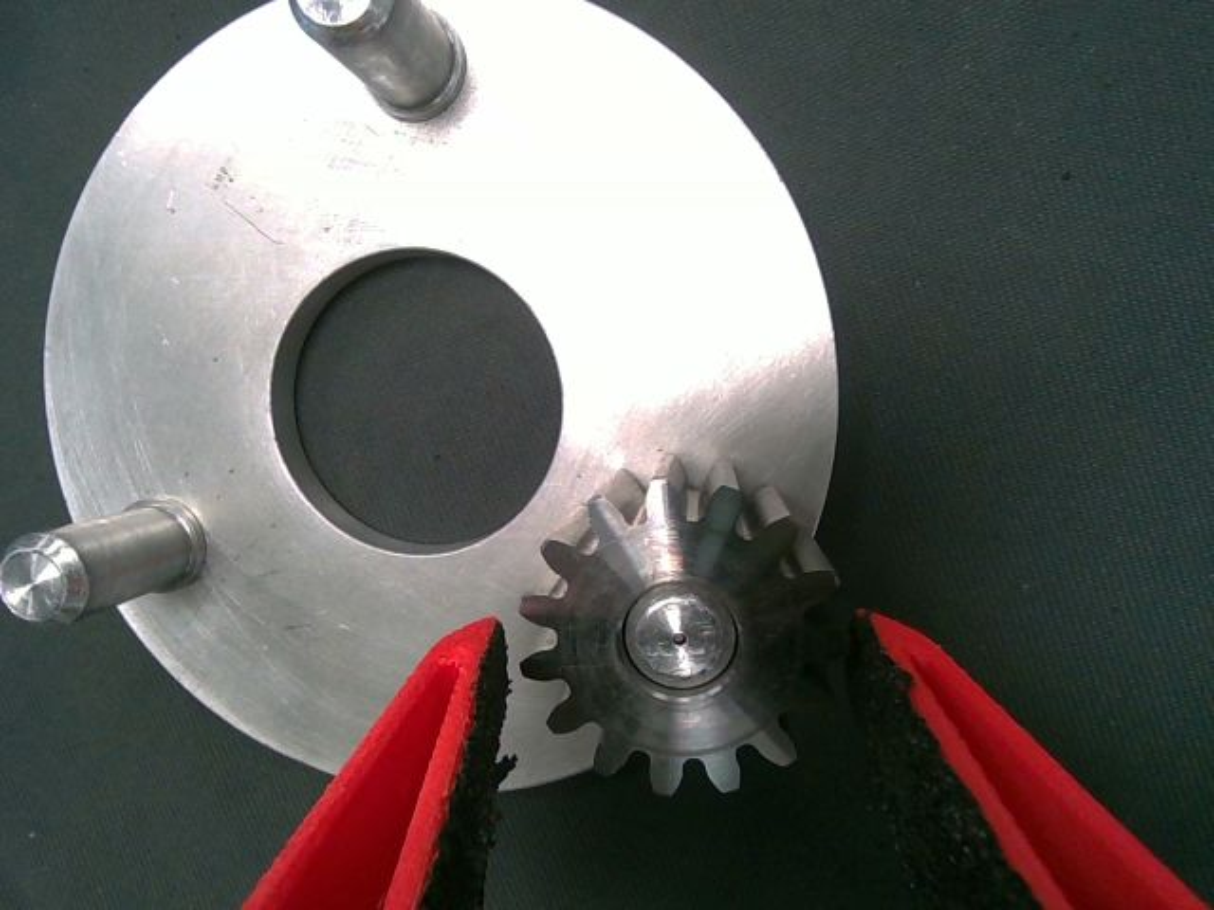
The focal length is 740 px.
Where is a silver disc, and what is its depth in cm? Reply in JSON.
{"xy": [588, 169], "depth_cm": 11.1}
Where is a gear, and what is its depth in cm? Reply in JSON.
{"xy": [685, 592], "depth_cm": 8.8}
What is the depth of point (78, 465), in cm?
12.5
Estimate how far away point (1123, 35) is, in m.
0.108
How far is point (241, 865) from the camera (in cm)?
14.1
